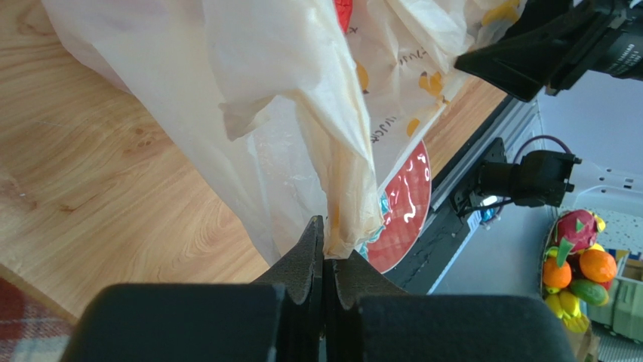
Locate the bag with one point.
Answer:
(302, 98)

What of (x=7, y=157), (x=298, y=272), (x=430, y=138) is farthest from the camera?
(x=430, y=138)

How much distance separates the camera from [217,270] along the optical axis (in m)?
0.319

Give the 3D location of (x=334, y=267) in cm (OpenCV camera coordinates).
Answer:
(0.2, 2.3, 9.0)

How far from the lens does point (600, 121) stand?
2.342 ft

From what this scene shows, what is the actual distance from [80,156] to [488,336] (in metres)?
0.296

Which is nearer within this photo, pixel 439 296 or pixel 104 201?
pixel 439 296

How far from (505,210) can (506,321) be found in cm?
76.6

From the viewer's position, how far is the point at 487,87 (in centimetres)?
61.4

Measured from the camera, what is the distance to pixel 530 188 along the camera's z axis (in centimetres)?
50.9

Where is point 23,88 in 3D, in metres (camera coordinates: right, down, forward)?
(-0.208, -0.066, 0.222)

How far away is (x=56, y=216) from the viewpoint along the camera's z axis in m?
0.239

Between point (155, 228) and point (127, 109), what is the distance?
0.102m

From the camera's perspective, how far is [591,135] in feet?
2.433

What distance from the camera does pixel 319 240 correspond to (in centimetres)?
11.4

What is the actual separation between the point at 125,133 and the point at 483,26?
1.095 ft

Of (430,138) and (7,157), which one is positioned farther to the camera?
(430,138)

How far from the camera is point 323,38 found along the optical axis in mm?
93
